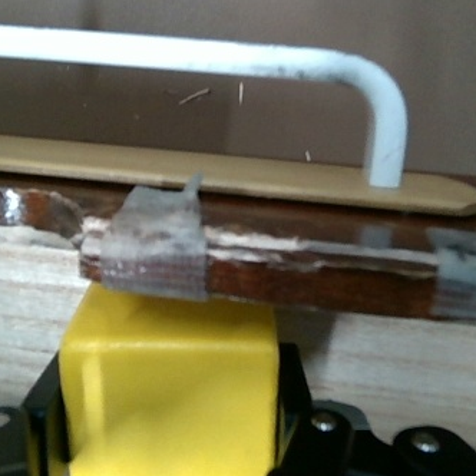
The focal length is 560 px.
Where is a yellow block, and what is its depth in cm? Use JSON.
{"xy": [169, 406], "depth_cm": 12.8}
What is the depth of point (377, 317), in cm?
17.4
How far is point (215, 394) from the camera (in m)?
0.127
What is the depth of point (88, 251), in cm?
10.6
